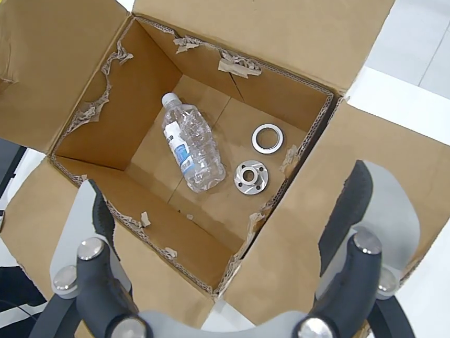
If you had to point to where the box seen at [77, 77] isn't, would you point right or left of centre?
right
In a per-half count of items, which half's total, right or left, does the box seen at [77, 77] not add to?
right
